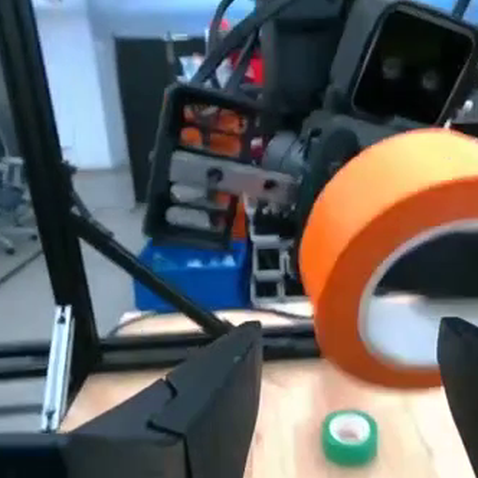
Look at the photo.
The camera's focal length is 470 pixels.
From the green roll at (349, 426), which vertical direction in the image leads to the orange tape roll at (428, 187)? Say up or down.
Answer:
up
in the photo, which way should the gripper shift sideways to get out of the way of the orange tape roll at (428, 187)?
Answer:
left
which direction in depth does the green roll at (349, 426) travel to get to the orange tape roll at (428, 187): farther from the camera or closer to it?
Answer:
closer
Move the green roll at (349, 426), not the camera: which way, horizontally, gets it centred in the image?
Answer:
left
